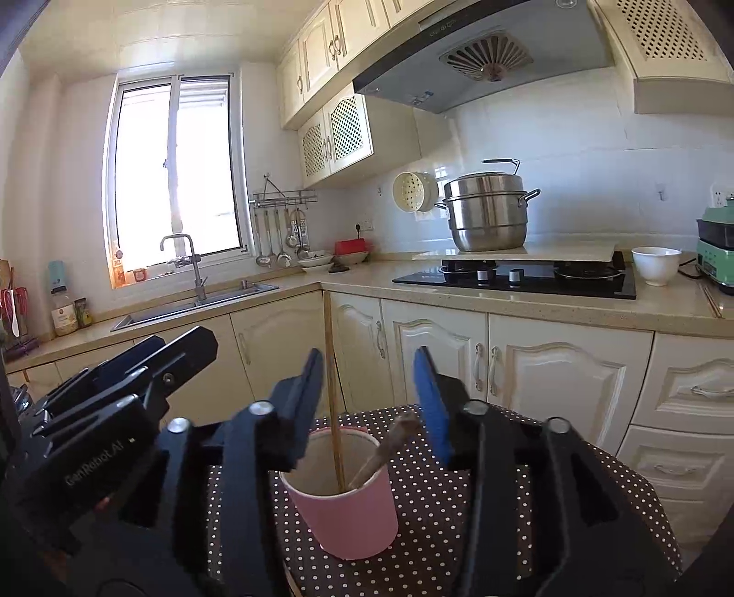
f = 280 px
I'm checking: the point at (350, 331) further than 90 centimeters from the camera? yep
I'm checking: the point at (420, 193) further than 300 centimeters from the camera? nope
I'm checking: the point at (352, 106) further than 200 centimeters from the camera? nope
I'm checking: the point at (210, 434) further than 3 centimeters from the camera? yep
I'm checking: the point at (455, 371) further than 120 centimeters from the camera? nope
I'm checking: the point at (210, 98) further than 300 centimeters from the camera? nope
